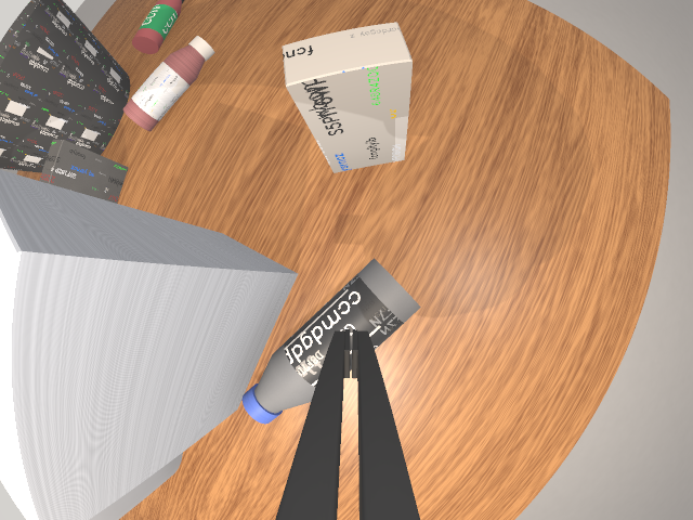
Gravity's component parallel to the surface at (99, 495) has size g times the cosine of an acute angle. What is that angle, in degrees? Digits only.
0

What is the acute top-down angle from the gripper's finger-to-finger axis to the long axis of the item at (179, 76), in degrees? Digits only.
47

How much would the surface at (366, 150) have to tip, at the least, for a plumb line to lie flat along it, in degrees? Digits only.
0

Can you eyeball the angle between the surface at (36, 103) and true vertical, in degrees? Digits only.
7

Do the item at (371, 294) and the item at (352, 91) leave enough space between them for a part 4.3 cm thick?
Yes.

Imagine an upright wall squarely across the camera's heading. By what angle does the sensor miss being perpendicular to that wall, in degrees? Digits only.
9

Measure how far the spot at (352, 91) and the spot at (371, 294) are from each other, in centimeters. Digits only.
11.3

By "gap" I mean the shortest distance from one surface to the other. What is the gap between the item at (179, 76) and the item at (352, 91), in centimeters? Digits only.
17.2

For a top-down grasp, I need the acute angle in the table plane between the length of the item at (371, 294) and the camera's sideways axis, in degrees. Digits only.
43

